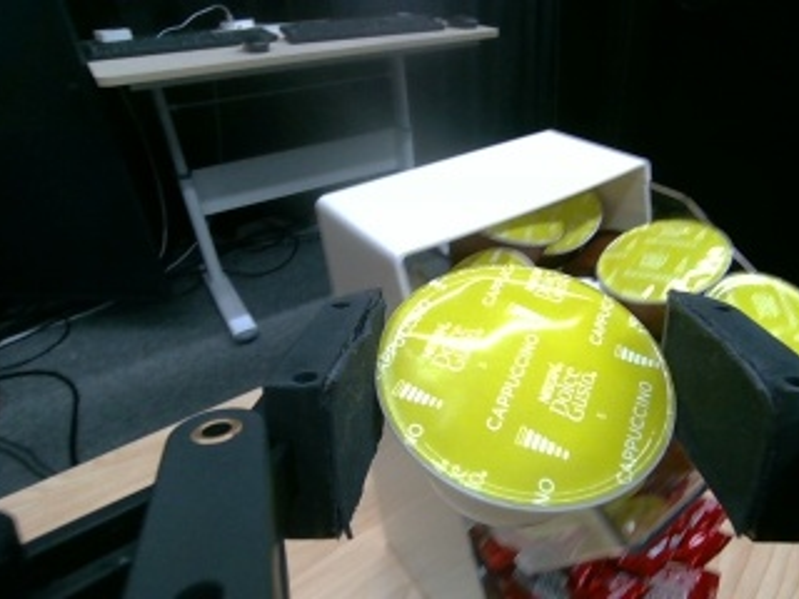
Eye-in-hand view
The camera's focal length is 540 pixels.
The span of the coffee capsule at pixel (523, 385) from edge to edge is 49 mm.
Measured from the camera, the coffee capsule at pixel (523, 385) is 88 mm away.
